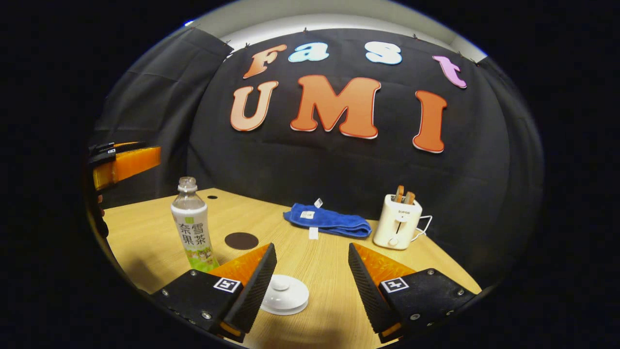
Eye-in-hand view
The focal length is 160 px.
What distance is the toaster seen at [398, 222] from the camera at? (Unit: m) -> 0.36 metres
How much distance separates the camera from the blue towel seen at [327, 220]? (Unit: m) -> 0.52 metres
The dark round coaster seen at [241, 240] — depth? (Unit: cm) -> 36 centimetres
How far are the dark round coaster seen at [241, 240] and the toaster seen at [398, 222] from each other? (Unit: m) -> 0.44 metres
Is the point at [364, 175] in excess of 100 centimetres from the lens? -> No
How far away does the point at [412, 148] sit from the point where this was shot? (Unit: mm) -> 504 millimetres
